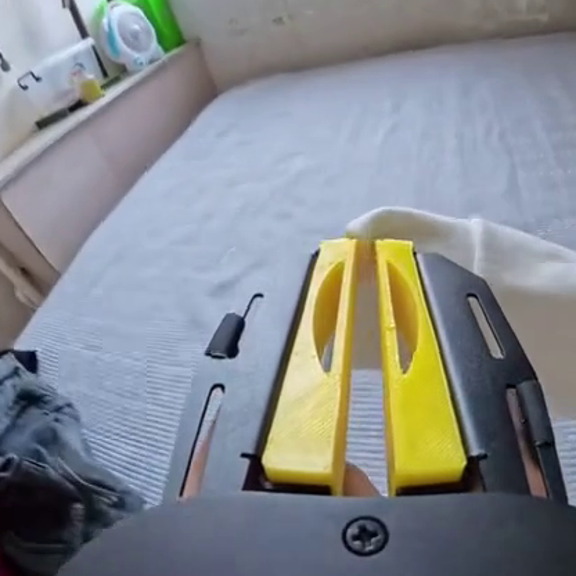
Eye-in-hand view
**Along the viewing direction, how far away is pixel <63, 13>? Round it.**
About 114 centimetres.

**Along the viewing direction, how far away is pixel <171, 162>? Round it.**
About 113 centimetres.

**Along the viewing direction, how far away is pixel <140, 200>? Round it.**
About 102 centimetres.

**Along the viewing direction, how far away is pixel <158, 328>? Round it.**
About 64 centimetres.

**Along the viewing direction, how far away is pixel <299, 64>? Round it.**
About 145 centimetres.

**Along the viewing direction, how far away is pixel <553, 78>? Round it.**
About 75 centimetres.

